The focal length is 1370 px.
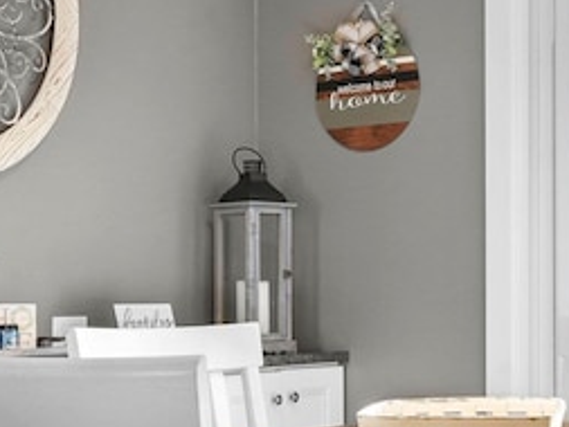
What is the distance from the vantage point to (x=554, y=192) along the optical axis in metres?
3.80

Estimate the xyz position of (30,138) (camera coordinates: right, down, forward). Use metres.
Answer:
(-0.65, -0.19, 3.46)

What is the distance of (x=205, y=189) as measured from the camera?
13.5 ft

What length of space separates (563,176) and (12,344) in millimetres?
1577

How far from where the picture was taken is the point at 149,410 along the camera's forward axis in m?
1.09

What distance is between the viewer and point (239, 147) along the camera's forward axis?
167 inches

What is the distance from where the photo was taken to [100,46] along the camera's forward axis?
3.78 m

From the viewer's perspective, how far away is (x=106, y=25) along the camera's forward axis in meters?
3.80

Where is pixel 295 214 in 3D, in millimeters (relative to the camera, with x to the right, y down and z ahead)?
(34, 4, 4230)

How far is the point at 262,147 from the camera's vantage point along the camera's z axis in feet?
14.1

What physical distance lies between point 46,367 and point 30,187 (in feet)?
7.91

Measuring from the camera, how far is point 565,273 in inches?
148

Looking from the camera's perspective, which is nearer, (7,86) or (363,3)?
(7,86)

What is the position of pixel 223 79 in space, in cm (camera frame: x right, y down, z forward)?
(-19, -41, 420)

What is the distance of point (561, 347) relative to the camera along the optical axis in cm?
297

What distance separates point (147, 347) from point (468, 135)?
1.73 meters

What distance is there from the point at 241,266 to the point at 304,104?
1.88ft

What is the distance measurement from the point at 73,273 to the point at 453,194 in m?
1.10

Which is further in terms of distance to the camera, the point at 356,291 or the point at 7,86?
the point at 356,291

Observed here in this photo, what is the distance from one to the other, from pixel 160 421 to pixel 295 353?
2.78 metres
